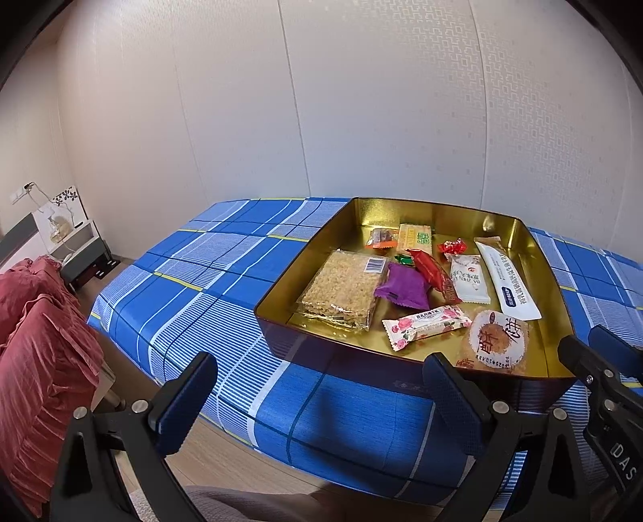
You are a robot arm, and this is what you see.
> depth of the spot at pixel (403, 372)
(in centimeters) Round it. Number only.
15
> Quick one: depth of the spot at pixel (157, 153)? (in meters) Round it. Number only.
0.68
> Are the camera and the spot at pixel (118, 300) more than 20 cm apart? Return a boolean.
True
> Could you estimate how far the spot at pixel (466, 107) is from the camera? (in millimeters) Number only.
307
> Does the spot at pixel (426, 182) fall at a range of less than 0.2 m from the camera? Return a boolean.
False
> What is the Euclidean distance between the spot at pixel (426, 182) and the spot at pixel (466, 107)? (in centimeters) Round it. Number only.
18
